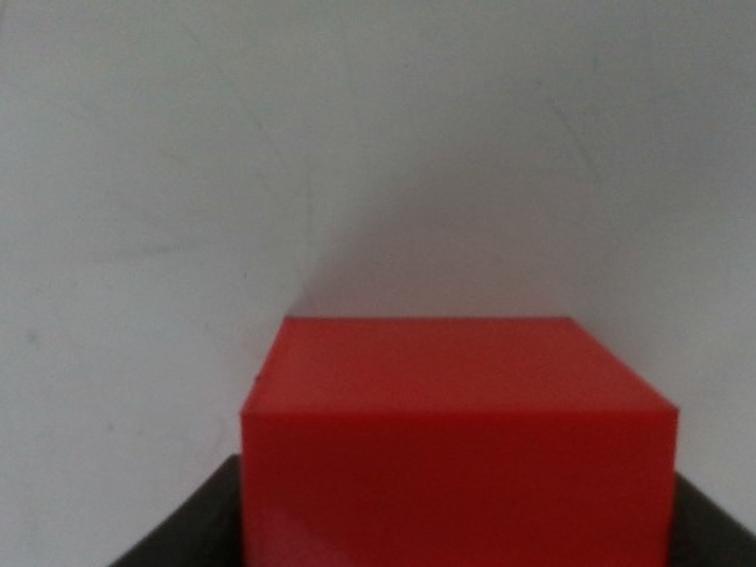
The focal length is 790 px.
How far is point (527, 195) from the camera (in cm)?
13.2
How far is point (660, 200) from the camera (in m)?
0.133
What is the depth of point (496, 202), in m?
0.131
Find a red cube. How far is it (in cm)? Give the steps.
Location: (457, 440)
Edges: (242, 474), (672, 474)
Size in pixels = 672 − 242 = 430 px
Actual size ≈ 5.1 cm
Depth = focal length × actual size / size in pixels = 790 × 5.1 / 430 = 9.4 cm
